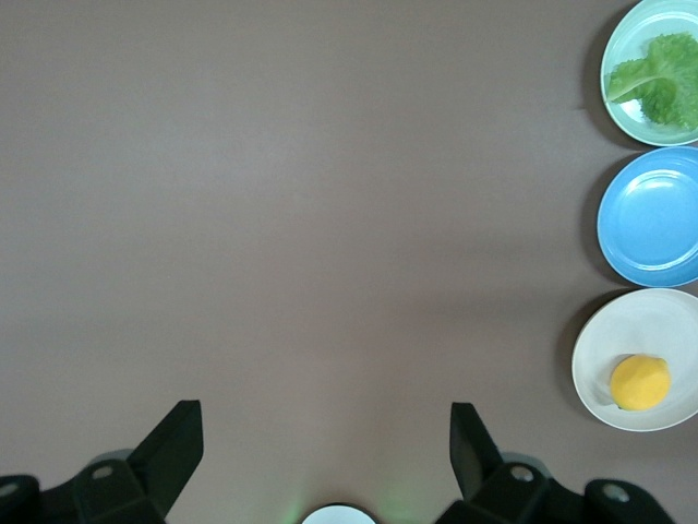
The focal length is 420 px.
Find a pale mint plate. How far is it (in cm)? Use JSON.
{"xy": [652, 19], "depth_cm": 55.3}
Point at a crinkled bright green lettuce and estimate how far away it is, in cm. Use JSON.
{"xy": [662, 79], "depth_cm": 55.9}
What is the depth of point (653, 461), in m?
0.676
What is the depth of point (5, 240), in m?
0.645
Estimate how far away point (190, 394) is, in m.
0.681
